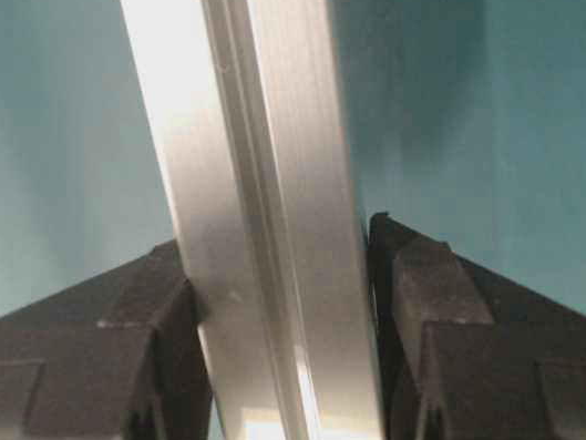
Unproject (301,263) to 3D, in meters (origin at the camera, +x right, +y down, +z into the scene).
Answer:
(0.001, 0.007, 0.115)

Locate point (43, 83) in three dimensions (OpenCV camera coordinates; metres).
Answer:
(-0.084, -0.046, 0.240)

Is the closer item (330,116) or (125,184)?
(330,116)

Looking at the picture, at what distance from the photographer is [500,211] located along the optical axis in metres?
0.26

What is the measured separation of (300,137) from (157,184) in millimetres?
154

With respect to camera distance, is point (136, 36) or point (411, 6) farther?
point (411, 6)

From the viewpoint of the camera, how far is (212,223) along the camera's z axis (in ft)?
0.37

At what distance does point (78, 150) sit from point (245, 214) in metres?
0.15

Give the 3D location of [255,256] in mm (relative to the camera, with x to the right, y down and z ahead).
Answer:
(-6, 6, 116)

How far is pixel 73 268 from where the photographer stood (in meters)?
0.27

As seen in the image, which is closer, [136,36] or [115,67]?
[136,36]

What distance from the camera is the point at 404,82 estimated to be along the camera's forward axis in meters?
0.23

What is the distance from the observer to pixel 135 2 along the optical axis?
105 millimetres

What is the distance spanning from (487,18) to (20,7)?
0.15 meters

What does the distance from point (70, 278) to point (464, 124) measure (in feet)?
0.50

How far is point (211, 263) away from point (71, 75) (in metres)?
0.15

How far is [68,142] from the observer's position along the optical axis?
0.815ft

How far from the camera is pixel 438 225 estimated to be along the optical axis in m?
0.26

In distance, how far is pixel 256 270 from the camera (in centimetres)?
11.6

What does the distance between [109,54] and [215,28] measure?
14.3cm

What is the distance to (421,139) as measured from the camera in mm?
242
